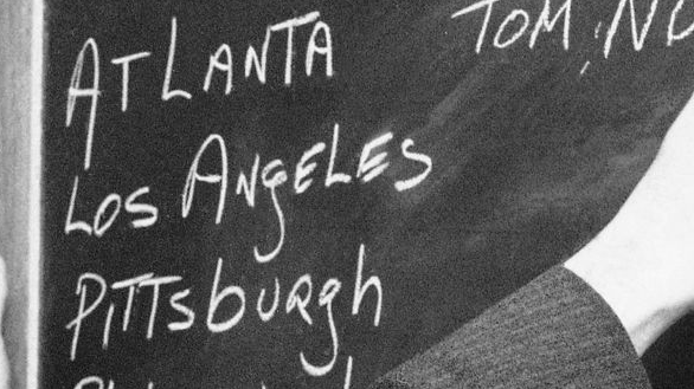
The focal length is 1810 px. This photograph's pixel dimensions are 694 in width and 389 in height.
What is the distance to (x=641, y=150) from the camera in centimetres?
132

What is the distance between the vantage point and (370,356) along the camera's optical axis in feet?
4.82

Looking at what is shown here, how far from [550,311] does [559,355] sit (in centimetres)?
3

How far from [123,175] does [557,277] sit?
0.62 meters

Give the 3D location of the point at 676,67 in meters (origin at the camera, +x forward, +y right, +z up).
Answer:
(1.32, 0.24, 0.09)

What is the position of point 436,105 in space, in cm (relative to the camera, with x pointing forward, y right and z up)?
(145, 7, 7)

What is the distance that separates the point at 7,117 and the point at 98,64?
0.12 m

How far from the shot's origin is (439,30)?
145cm

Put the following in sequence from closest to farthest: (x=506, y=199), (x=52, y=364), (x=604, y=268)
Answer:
(x=604, y=268), (x=506, y=199), (x=52, y=364)

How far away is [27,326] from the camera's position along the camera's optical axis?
172 cm

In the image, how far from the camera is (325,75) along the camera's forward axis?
1.53m

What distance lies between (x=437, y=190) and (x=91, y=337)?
0.42 m

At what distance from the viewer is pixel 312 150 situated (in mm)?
1530

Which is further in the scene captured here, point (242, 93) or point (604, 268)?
point (242, 93)

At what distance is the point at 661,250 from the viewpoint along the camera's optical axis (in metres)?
1.17

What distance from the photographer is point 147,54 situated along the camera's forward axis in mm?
1659

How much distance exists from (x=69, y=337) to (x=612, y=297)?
693mm

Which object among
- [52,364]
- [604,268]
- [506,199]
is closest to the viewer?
[604,268]

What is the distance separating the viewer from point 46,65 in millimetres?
1744

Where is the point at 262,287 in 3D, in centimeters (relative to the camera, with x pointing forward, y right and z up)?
(155, -7, -8)

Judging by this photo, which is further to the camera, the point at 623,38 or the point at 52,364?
the point at 52,364

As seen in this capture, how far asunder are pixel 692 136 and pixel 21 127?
30.6 inches
